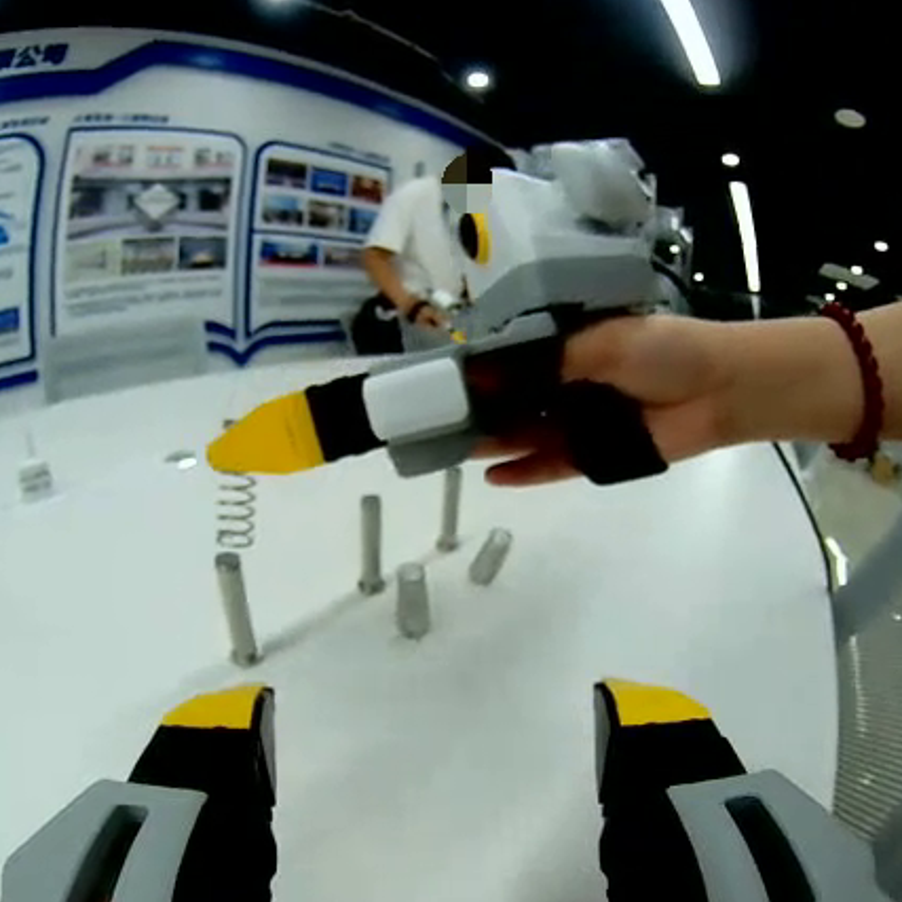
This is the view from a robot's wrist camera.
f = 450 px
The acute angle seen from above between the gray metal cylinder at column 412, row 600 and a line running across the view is 84 degrees.
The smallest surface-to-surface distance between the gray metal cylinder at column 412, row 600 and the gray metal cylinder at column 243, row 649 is 7 cm.
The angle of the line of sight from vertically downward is 72 degrees.
